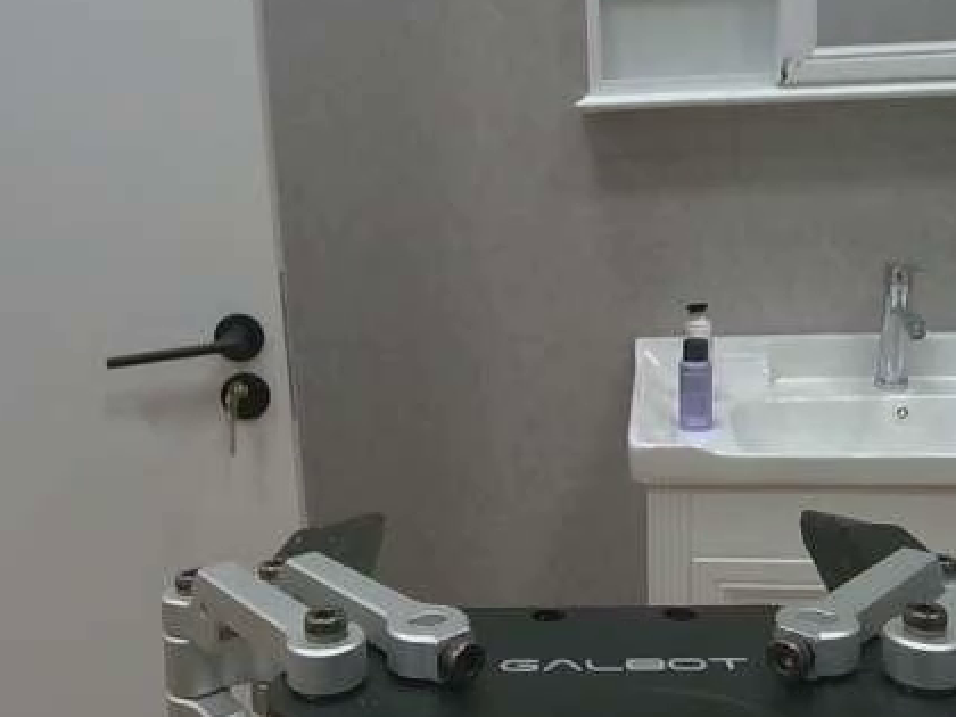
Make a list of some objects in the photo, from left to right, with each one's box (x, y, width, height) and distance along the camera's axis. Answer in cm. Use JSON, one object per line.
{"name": "black door handle", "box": [105, 314, 159, 55], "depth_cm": 94.8}
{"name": "purple bottle", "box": [678, 337, 37, 95], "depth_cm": 118.5}
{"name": "silver faucet", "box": [874, 262, 52, 127], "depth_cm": 135.4}

